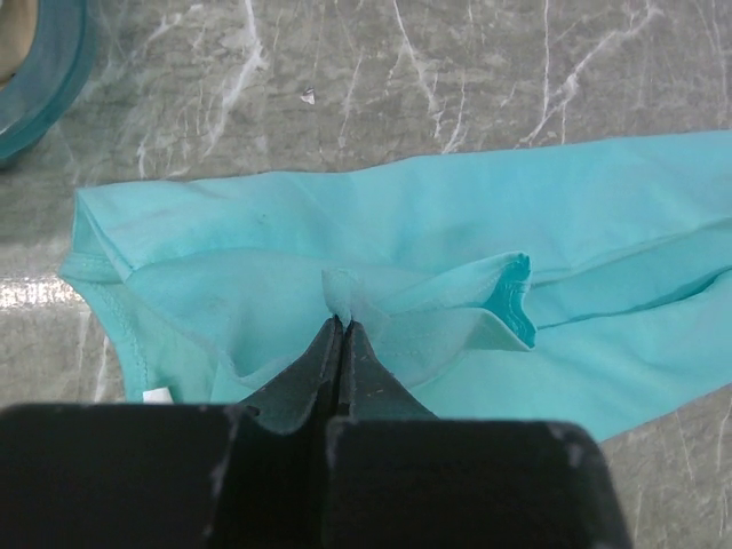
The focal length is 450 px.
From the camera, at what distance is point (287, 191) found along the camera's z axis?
279 millimetres

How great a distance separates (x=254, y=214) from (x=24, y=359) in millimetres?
142

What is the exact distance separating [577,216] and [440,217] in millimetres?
120

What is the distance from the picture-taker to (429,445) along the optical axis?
32mm

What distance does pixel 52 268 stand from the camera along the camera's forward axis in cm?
24.0

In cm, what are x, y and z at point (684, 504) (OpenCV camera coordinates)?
(27.2, 19.3, 37.6)

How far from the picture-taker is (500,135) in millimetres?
348

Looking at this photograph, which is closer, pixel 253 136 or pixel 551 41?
pixel 253 136

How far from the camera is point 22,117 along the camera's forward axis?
0.172m

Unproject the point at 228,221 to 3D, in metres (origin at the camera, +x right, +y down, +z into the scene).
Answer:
(-0.078, -0.032, 0.255)

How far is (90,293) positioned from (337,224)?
0.480 feet

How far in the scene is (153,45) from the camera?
0.268 meters

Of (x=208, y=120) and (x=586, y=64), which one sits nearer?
(x=208, y=120)

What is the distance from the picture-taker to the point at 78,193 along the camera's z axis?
0.795 ft

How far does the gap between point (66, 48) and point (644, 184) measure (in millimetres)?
407

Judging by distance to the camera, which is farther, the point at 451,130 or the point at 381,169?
the point at 451,130

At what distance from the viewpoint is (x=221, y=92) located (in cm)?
27.9

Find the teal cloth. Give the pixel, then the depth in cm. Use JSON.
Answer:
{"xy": [458, 217], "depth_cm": 31.7}
